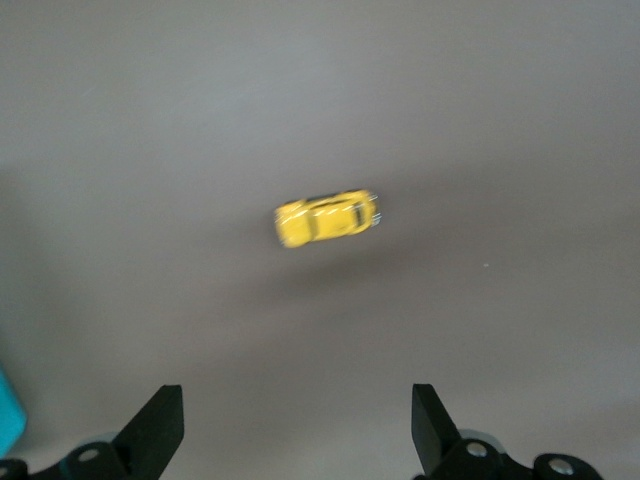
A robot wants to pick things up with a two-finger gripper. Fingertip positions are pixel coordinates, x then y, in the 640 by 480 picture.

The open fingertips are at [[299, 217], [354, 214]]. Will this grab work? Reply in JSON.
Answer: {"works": false, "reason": "too_narrow"}

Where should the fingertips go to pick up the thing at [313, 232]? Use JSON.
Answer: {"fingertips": [[321, 188], [332, 242]]}

